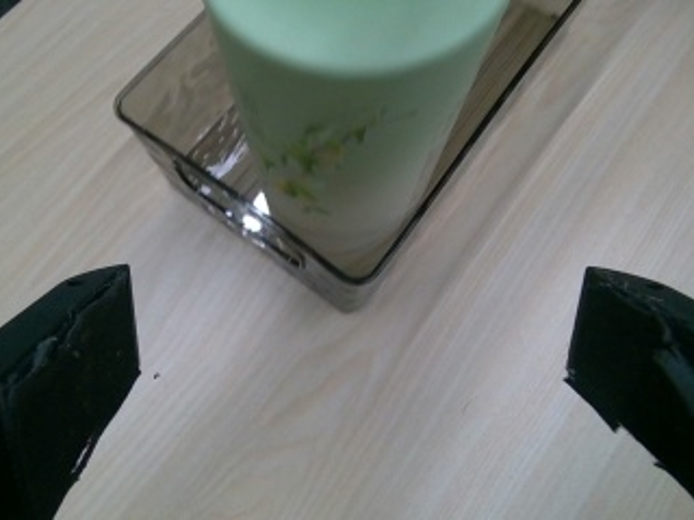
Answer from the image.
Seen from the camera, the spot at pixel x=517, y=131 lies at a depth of 31.2 cm.
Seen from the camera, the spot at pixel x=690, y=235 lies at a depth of 29.4 cm.
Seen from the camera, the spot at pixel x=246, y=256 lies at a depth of 28.4 cm.
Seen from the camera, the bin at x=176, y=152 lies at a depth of 22.1 cm.
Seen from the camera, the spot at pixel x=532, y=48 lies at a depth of 33.0 cm.
